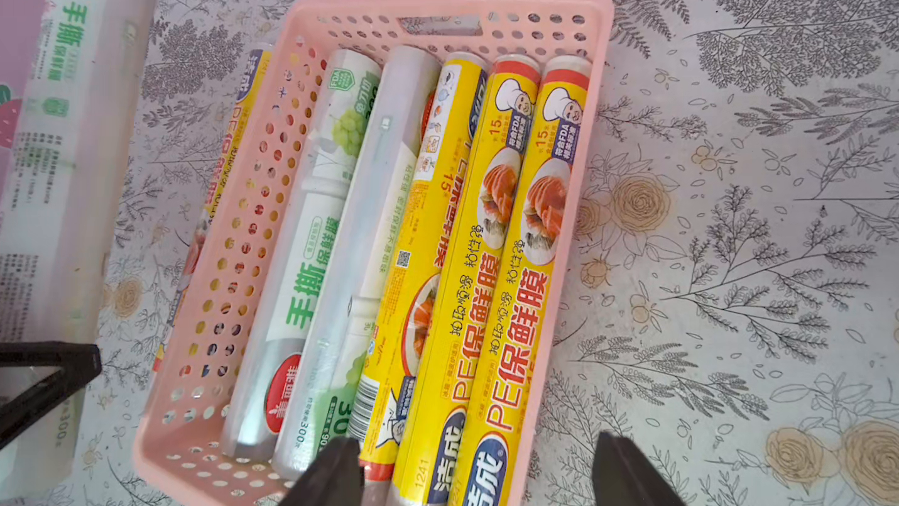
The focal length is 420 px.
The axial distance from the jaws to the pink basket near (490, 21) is 27 centimeters.
